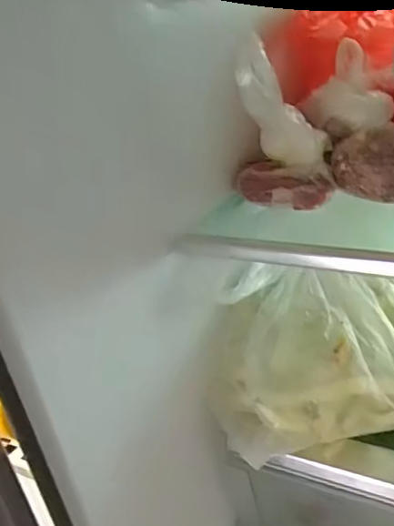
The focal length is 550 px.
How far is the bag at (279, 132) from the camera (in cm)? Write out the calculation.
Endpoints: (256, 33), (258, 204)
Real span ≈ 12.1 cm
Span in the image = sqrt((258 - 256)^2 + (204 - 33)^2) = 171 px
Distance from the camera = focal length * real span / span in the image = 550 * 12.1 / 171 = 38.9 cm
